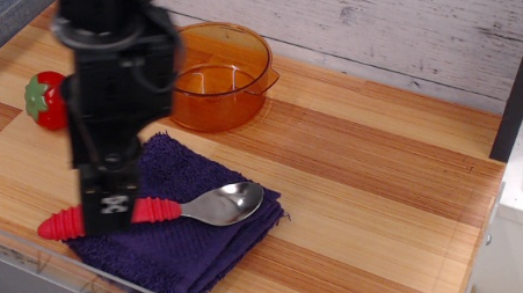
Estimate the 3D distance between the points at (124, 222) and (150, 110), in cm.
6.2
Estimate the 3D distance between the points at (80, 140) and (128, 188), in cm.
7.5
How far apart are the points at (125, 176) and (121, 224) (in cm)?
4.2
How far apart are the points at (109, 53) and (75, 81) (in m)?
0.03
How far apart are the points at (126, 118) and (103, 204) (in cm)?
4.3
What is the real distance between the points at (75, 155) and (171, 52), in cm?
11.0
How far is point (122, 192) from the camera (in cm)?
32.8
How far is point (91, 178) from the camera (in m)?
0.33
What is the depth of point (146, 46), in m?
0.32
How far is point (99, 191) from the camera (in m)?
0.33
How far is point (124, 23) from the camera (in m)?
0.32
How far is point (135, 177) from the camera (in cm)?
33.4
